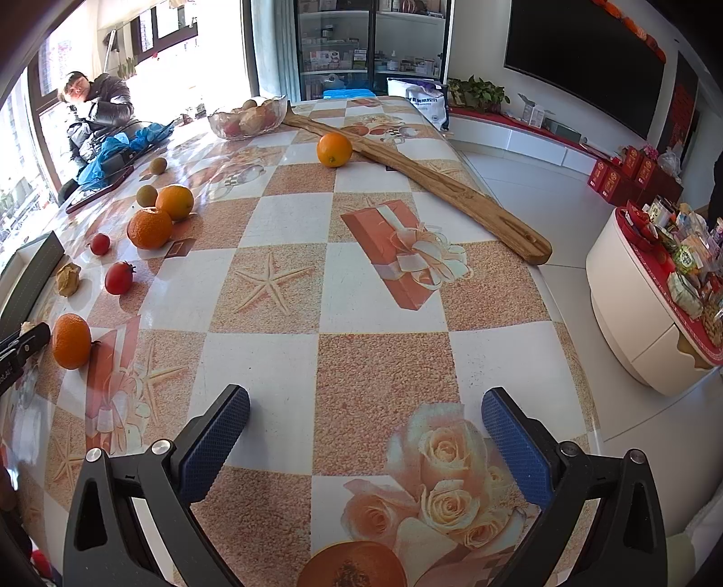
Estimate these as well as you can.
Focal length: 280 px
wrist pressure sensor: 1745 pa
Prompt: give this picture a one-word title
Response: tabletop

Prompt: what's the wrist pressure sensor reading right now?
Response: the wrist pressure sensor reads 1745 pa.

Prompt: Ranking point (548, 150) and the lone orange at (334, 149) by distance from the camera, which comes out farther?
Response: The farther one is point (548, 150).

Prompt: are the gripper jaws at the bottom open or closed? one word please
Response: open

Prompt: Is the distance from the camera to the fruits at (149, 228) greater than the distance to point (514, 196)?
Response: no

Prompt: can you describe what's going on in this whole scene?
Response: a gripper is held over a long table with a checkered cover printed with roses, starfish and gift boxes. oranges, small red tomatoes and other fruit sit mostly on the left, with a long piece of wood and a clear bowl further back. behind it are bright windows with a person sitting nearby, a glass-fronted cabinet and a big dark tv on the wall.

